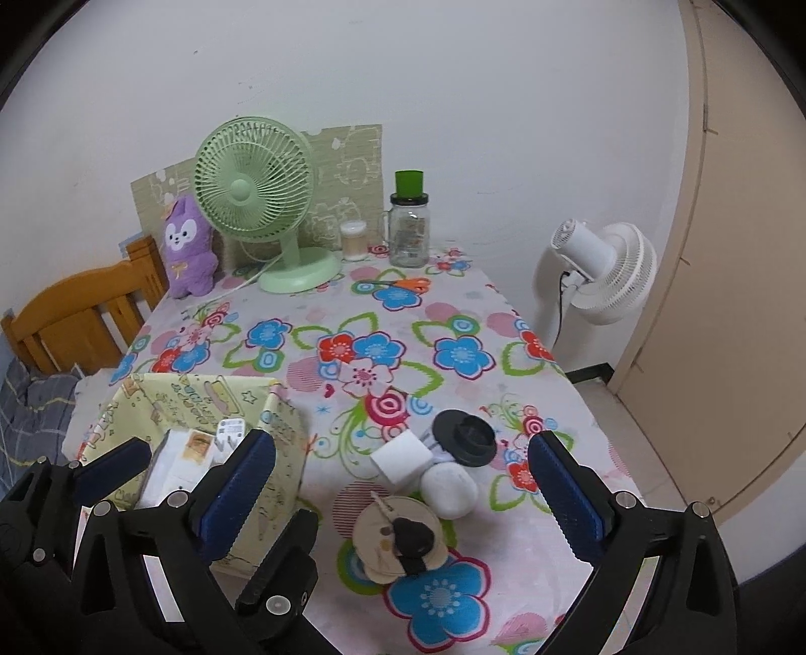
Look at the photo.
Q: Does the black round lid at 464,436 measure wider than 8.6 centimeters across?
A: no
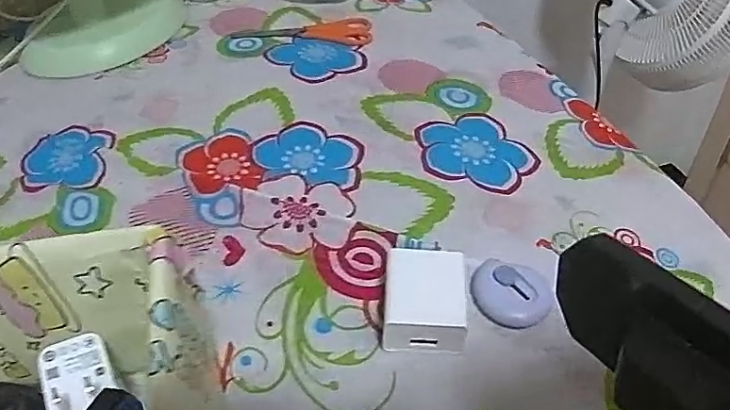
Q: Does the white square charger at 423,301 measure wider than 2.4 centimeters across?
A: yes
